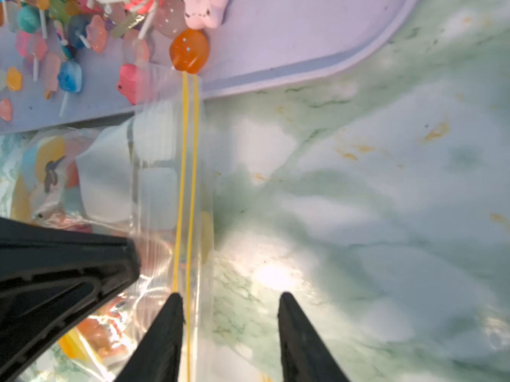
1. Along the approach vector, what's the offset from the TCP to the ziploc bag @ (122,180) in cm? Roughly is fine.
4
2. Do I correct left or right to get aligned with the ziploc bag @ (122,180)?
left
